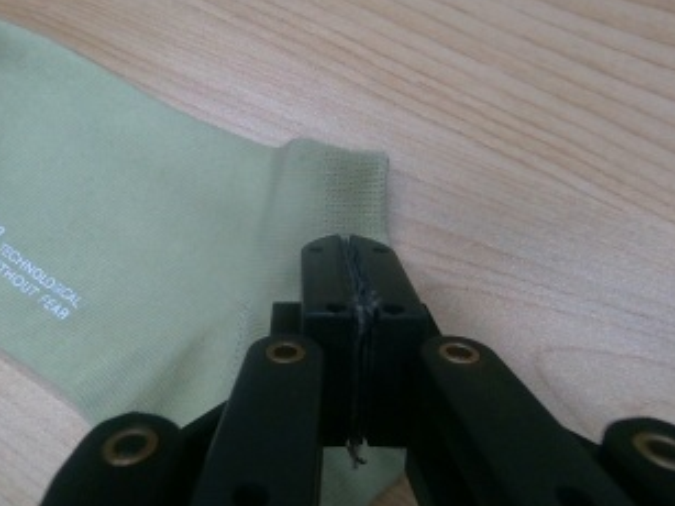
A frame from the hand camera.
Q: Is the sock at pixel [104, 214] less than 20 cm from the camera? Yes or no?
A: Yes.
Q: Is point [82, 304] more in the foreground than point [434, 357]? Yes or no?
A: No.
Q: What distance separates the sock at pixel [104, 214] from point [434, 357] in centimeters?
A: 9.4 cm.
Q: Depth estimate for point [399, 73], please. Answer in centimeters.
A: 14.0 cm.
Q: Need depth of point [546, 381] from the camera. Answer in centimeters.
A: 11.0 cm.
